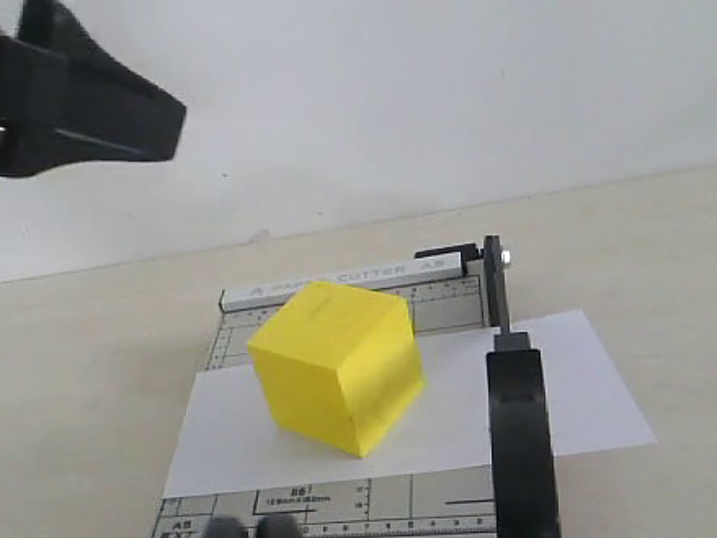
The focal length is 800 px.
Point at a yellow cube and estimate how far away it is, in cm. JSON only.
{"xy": [335, 358], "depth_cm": 37.8}
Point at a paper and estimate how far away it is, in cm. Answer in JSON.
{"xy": [234, 448], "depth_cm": 44.5}
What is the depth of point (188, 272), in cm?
69.9
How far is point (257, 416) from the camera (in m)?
0.46
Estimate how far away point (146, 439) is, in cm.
53.7
